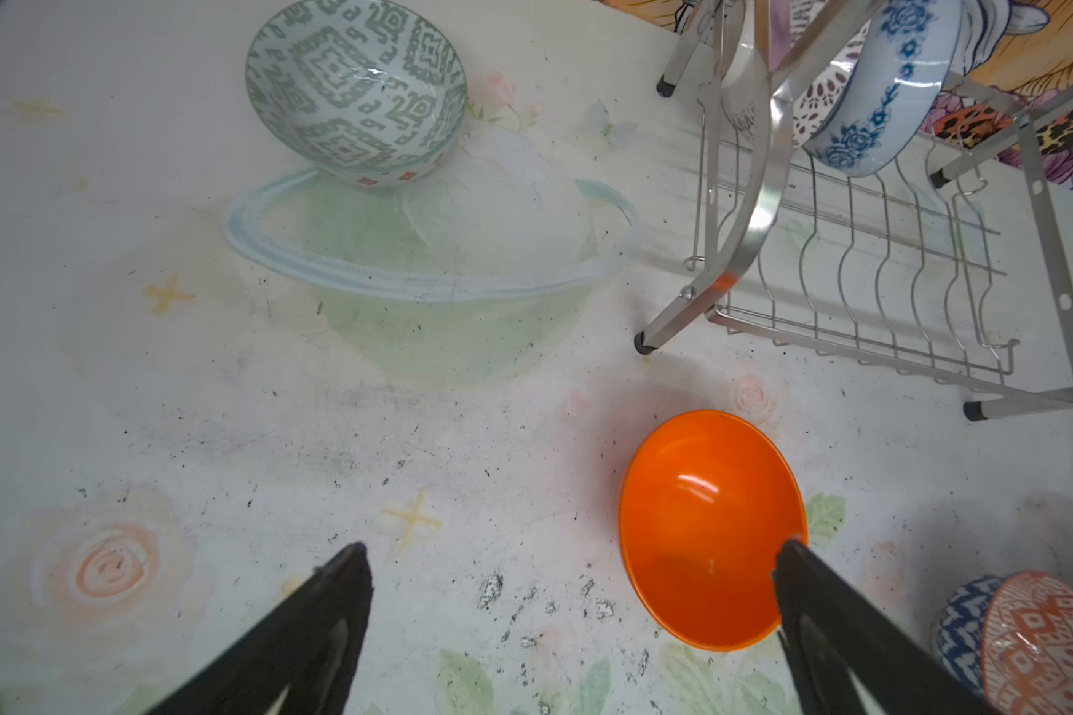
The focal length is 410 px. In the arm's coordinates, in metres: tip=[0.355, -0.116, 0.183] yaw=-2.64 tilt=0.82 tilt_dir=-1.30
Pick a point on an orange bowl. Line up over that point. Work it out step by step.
Orange bowl: pixel (709, 532)
Going straight down, the gripper lands at: (502, 517)
Error right in the picture ≈ 0.132 m
Error up in the picture ≈ -0.011 m
Picture right, in the arm's axes = (cos(yaw), sin(yaw)) = (cos(-2.64), sin(-2.64)) = (-0.877, -0.481)
Picture up, in the arm's axes = (-sin(yaw), cos(yaw)) = (0.481, -0.877)
Move = error right × picture right + error up × picture up = 0.132 × (-0.877, -0.481) + (-0.011) × (0.481, -0.877) = (-0.121, -0.054) m
New position = tip + move = (0.355, -0.116) + (-0.121, -0.054) = (0.234, -0.170) m
Distance to move = √((-0.121)² + (-0.054)²) = 0.133 m
Lined up before moving (within 0.02 m)? 0.133 ≥ 0.02, so no
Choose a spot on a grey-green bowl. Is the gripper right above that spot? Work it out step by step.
Grey-green bowl: pixel (357, 85)
Going straight down, the gripper lands at: (502, 517)
Error right in the picture ≈ -0.114 m
Error up in the picture ≈ 0.260 m
Picture right, in the arm's axes = (cos(yaw), sin(yaw)) = (cos(-2.64), sin(-2.64)) = (-0.877, -0.481)
Picture up, in the arm's axes = (-sin(yaw), cos(yaw)) = (0.481, -0.877)
Move = error right × picture right + error up × picture up = -0.114 × (-0.877, -0.481) + 0.260 × (0.481, -0.877) = (0.225, -0.173) m
New position = tip + move = (0.355, -0.116) + (0.225, -0.173) = (0.580, -0.289) m
Distance to move = √(0.225² + (-0.173)²) = 0.284 m
Lined up (within 0.02 m)? 0.284 ≥ 0.02, so no
